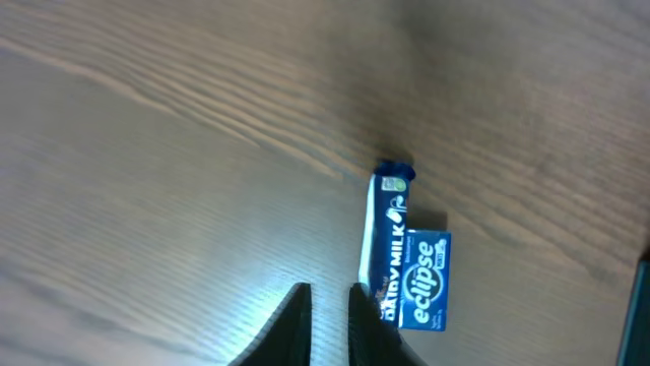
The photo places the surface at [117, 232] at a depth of 29.2 cm.
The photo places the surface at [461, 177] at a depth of 27.9 cm.
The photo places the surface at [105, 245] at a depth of 29.2 cm.
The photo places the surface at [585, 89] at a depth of 27.9 cm.
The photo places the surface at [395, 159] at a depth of 28.3 cm.
